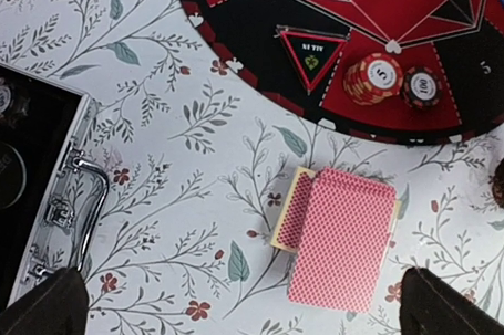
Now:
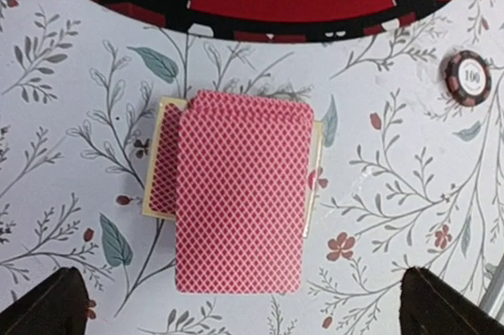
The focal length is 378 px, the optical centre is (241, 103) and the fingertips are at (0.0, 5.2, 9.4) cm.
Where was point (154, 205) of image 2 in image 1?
[280, 239]
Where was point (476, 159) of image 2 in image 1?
[503, 245]
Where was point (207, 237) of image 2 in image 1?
[317, 265]
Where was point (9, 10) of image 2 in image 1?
[181, 76]
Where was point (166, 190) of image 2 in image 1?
[291, 230]
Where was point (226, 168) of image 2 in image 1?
[338, 222]
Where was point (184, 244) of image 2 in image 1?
[300, 268]
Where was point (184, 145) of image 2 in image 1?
[313, 201]
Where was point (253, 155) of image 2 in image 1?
[356, 215]
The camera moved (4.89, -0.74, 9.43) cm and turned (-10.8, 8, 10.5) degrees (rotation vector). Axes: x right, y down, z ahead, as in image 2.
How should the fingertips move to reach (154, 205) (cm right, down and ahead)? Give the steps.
In image 1: (280, 239)
Lens distortion: too large to triangulate
Estimated depth ≈ 18.9 cm
Right of the camera ≈ -4.5 cm
Down from the camera ≈ 5.3 cm
Offset = (right, down, depth) - fingertips = (-4.5, 5.3, 18.9) - (0.0, 5.2, 9.4) = (-4.5, 0.1, 9.5) cm
Would the fingertips close on that exact spot? no
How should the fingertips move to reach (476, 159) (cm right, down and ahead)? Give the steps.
In image 1: (503, 245)
Lens distortion: too large to triangulate
Estimated depth ≈ 23.4 cm
Right of the camera ≈ 16.9 cm
Down from the camera ≈ 4.1 cm
Offset = (right, down, depth) - fingertips = (16.9, 4.1, 23.4) - (0.0, 5.2, 9.4) = (16.9, -1.1, 14.0) cm
Would the fingertips close on that exact spot? no
